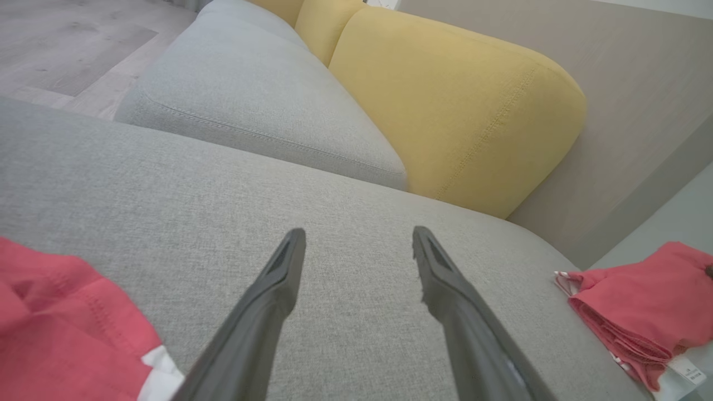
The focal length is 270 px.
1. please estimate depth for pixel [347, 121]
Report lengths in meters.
0.626 meters
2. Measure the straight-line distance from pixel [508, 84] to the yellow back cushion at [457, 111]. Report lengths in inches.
4.3 inches
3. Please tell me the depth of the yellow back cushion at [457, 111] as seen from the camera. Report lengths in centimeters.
60.5 centimeters
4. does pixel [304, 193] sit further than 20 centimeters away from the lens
yep
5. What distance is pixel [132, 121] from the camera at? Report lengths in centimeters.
38.7 centimeters
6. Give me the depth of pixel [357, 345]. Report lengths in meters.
0.168 meters
